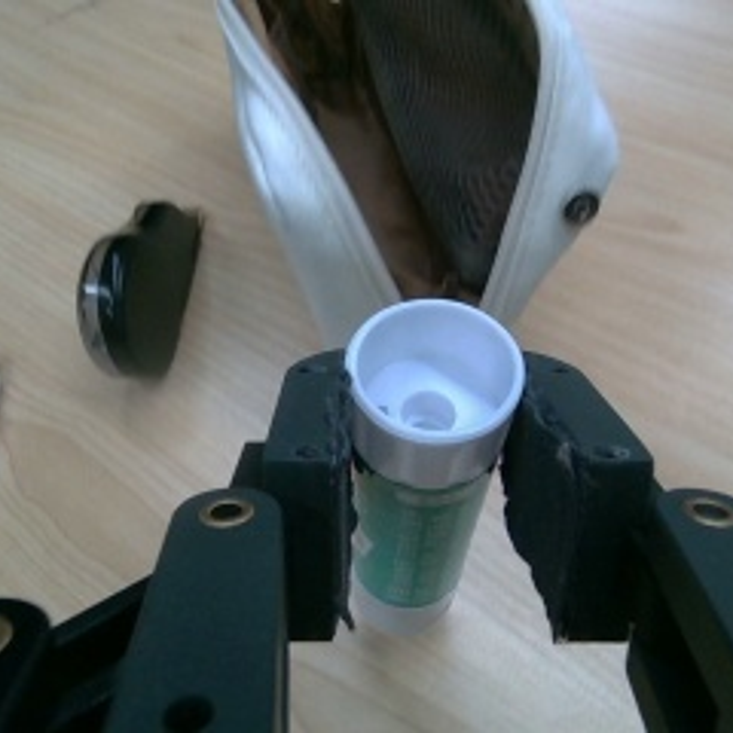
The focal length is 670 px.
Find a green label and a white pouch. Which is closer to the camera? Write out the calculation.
Green label: pixel (413, 532), depth ≈ 11.1 cm
White pouch: pixel (432, 142), depth ≈ 21.7 cm
Depths: 11.1 < 21.7
Closer to the camera: green label
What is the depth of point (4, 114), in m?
0.354
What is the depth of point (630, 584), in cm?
7.6
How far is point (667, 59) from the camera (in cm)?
34.9
